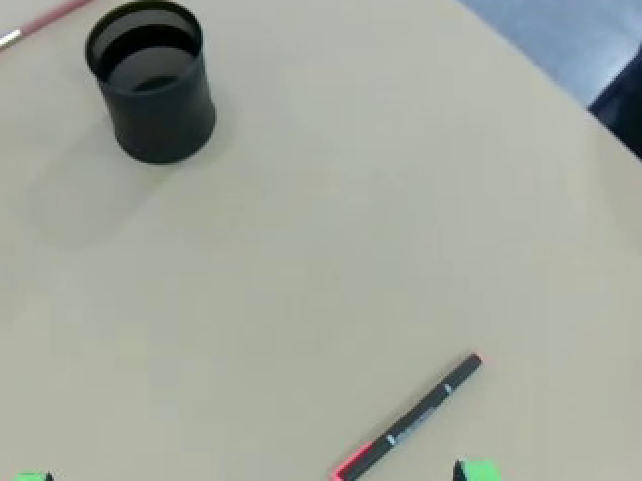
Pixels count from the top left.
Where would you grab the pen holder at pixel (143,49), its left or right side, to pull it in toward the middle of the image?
right
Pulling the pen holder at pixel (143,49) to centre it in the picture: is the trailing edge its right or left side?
left
